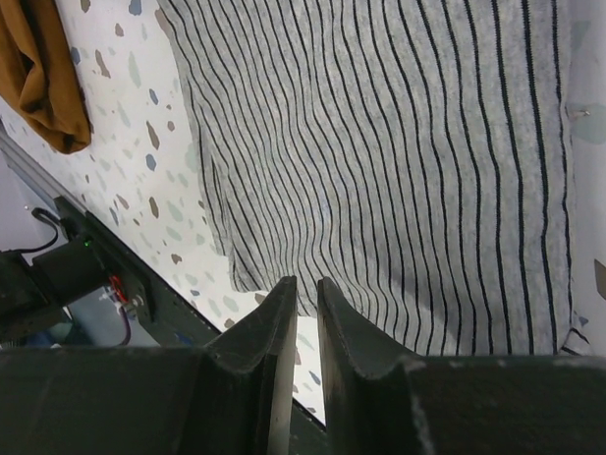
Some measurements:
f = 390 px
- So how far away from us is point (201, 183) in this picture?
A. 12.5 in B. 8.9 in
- B.
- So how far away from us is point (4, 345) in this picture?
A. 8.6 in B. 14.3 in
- B.
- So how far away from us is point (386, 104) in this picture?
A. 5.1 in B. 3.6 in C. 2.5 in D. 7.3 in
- A.
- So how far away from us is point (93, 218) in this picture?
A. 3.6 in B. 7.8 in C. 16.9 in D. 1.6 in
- C.
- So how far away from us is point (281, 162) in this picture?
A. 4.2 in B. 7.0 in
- B.
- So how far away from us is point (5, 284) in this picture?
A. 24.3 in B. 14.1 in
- B.
